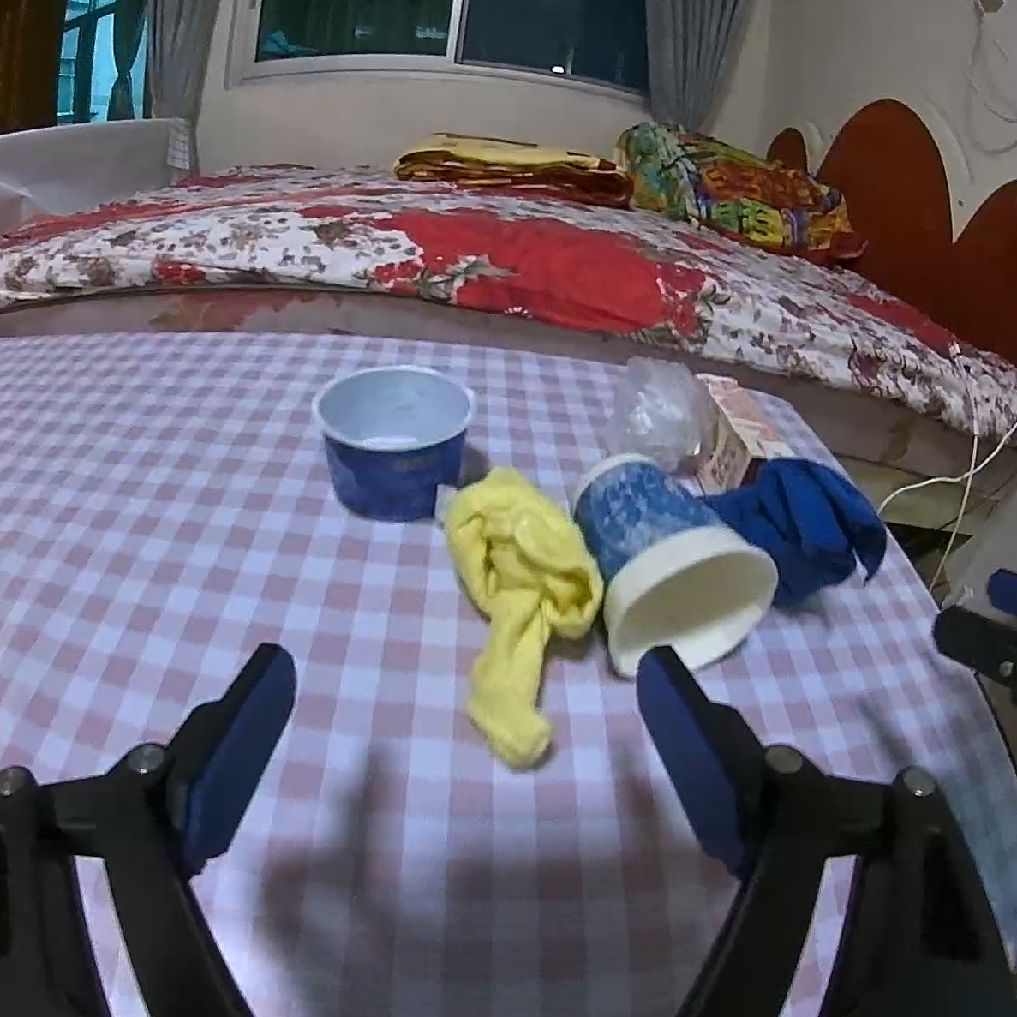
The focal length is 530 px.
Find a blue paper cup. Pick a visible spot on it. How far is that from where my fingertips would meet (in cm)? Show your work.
Where the fingertips would meet: at (460, 649), depth ≈ 13.1 cm
Blue paper cup: at (392, 426), depth ≈ 30.1 cm
Forward = object depth - fingertip depth = 30.1 - 13.1 = 17.0 cm
Right of the fingertips ≈ -4.0 cm
Down from the fingertips ≈ -8.5 cm
Distance = √(forward² + right² + down²) = √(17.0² + (-4.0)² + (-8.5)²) = 19.4 cm
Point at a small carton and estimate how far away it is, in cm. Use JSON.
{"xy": [740, 437], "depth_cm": 26.5}
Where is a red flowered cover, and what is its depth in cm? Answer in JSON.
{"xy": [640, 274], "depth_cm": 45.7}
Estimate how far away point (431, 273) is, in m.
0.44
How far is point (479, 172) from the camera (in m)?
0.92
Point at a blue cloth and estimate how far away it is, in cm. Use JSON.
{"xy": [802, 511], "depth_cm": 19.7}
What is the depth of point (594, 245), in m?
0.48
